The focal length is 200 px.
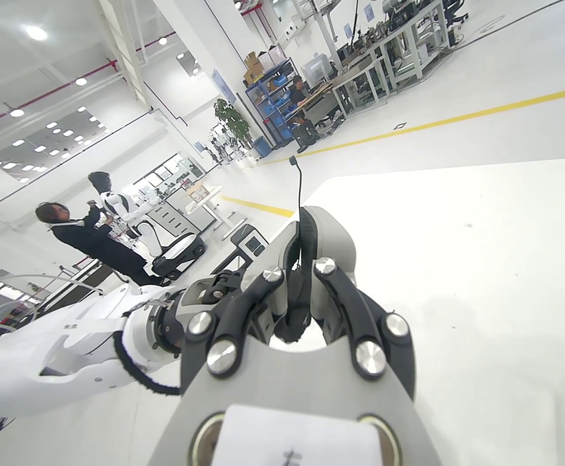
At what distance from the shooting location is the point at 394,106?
9.718ft

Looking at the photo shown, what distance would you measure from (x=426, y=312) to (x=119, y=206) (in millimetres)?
2896

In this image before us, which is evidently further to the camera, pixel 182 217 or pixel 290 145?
pixel 290 145

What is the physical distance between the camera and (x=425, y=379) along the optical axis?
0.782ft

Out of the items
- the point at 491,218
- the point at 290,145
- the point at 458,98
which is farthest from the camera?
the point at 290,145

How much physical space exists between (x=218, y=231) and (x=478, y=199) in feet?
10.627

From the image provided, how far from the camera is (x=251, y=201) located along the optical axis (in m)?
3.378

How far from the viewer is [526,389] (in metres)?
0.193

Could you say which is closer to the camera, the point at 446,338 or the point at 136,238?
the point at 446,338

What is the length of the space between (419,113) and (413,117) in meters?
0.062

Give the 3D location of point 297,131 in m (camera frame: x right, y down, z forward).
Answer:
(-0.036, -1.758, 3.996)

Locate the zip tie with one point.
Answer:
[299,189]

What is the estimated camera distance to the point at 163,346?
7.55 inches

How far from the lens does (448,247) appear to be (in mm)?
338

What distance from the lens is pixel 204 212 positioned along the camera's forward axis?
3.496 m

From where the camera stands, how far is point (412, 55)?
3.021 meters

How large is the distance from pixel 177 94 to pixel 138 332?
7.443 m

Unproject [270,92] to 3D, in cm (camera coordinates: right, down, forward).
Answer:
(-62.0, -272.2, 423.2)
